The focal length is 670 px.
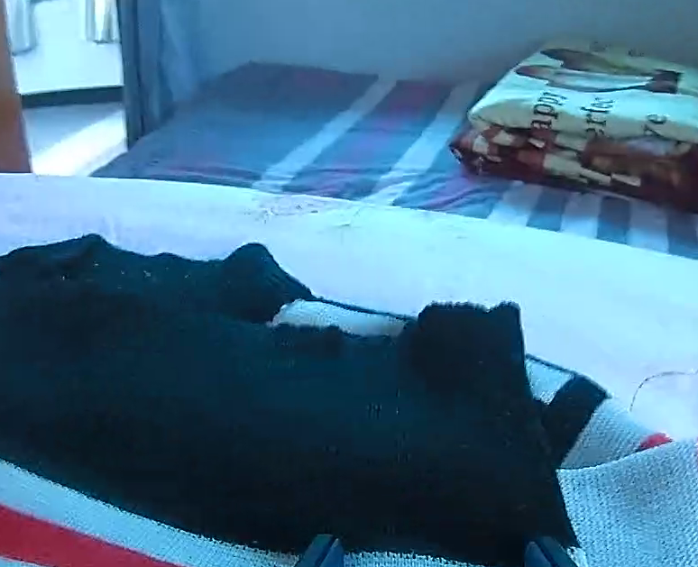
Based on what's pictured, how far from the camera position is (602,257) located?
304mm

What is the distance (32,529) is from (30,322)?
121 mm

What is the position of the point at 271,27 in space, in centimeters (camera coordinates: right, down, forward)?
(-22.6, -71.2, 176.4)

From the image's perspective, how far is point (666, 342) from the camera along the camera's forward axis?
24.3 cm

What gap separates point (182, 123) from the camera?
1.461 metres

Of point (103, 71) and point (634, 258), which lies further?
point (103, 71)

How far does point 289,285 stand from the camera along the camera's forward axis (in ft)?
0.892

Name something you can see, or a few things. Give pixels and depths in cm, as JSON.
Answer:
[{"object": "folded patterned blanket", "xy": [610, 120], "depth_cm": 99.3}, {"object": "striped sheet", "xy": [329, 130], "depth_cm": 134.6}]

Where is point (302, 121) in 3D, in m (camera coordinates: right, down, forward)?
(-0.104, -0.350, 1.419)

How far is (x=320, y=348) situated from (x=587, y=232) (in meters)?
0.772

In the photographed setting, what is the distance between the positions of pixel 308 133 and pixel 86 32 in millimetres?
2768

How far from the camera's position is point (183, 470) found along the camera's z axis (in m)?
0.185

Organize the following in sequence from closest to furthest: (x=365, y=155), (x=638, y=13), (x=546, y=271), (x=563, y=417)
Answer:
1. (x=563, y=417)
2. (x=546, y=271)
3. (x=365, y=155)
4. (x=638, y=13)

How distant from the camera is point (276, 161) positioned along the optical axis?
1209 mm

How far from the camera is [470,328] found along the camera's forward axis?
226mm

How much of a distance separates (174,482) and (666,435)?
15.6cm

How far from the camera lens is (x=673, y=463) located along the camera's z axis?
16.1cm

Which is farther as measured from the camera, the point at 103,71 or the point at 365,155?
the point at 103,71
